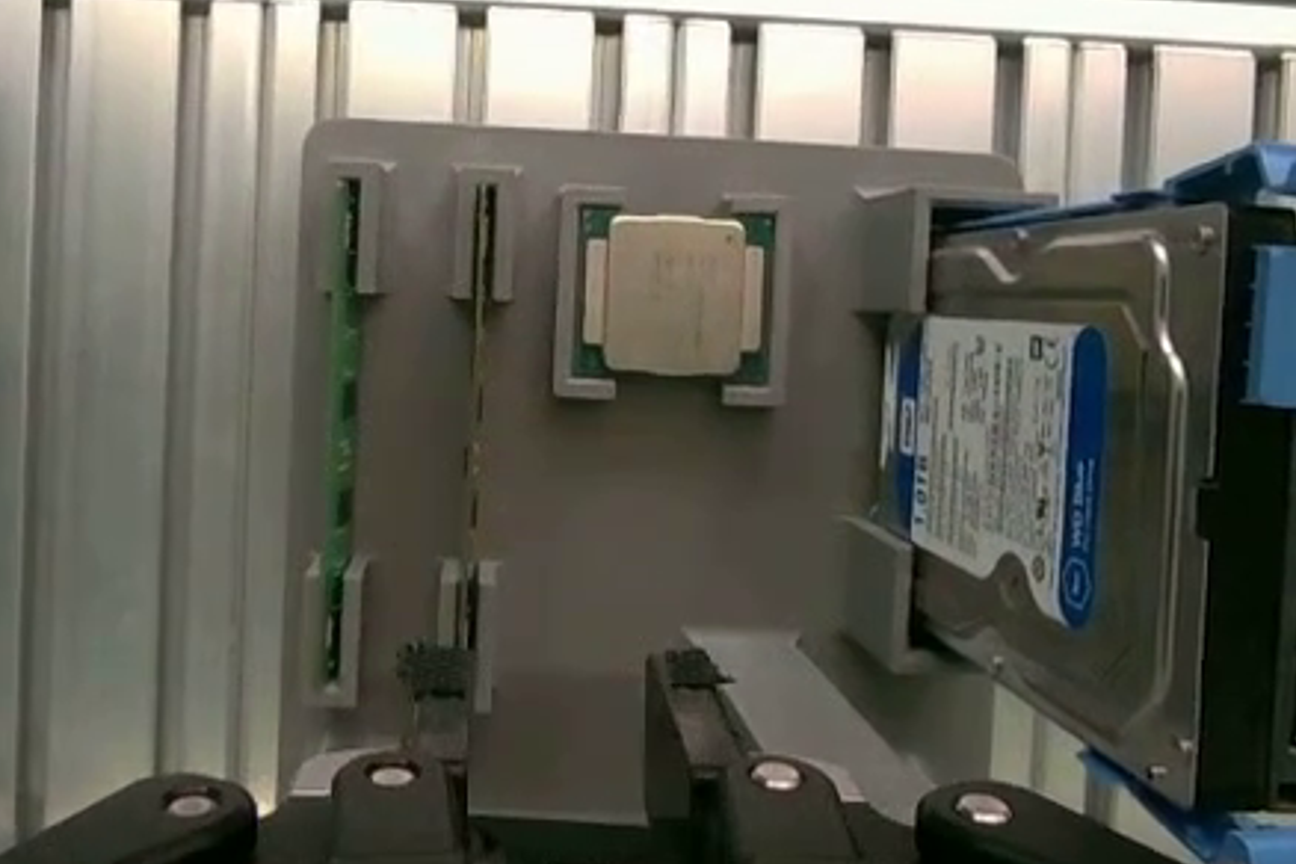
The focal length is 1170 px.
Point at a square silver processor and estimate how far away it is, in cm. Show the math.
Location: (664, 273)
Edge pixels: (587, 295), (747, 295)
Size in pixels = 747 - 587 = 160 px
Physical size ≈ 4.4 cm
Distance = focal length × physical size / size in pixels = 1170 × 4.4 / 160 = 32.2 cm
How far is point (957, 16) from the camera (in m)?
0.344
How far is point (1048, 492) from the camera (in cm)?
23.7
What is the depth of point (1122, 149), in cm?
35.1
